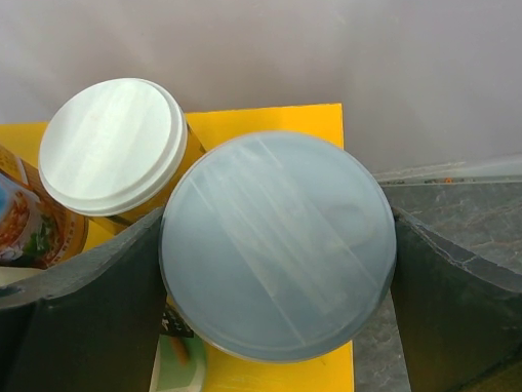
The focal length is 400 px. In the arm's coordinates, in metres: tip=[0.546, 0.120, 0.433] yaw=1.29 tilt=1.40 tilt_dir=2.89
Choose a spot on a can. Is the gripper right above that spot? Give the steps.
Can: at (9, 222)
Going straight down, the gripper lands at: (279, 219)
Error right in the image ≈ -0.124 m
Error up in the image ≈ 0.010 m
Image right, in the arm's axes = (cos(yaw), sin(yaw)) = (cos(1.29), sin(1.29)) = (0.277, 0.961)
Image up, in the arm's axes = (-sin(yaw), cos(yaw)) = (-0.961, 0.277)
Move = error right × image right + error up × image up = -0.124 × (0.277, 0.961) + 0.010 × (-0.961, 0.277) = (-0.044, -0.116) m
Target = tip + move = (0.546, 0.120) + (-0.044, -0.116) = (0.502, 0.004) m
Length of the move = √((-0.044)² + (-0.116)²) = 0.124 m
Lined up (within 0.02 m)? 0.124 ≥ 0.02, so no
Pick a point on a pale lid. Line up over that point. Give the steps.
Pale lid: at (114, 143)
Going straight down, the gripper lands at: (279, 219)
Error right in the image ≈ -0.070 m
Error up in the image ≈ 0.036 m
Image right, in the arm's axes = (cos(yaw), sin(yaw)) = (cos(1.29), sin(1.29)) = (0.277, 0.961)
Image up, in the arm's axes = (-sin(yaw), cos(yaw)) = (-0.961, 0.277)
Move = error right × image right + error up × image up = -0.070 × (0.277, 0.961) + 0.036 × (-0.961, 0.277) = (-0.054, -0.057) m
Target = tip + move = (0.546, 0.120) + (-0.054, -0.057) = (0.492, 0.063) m
Length of the move = √((-0.054)² + (-0.057)²) = 0.079 m
Lined up to begin with (within 0.02 m)? 0.079 ≥ 0.02, so no
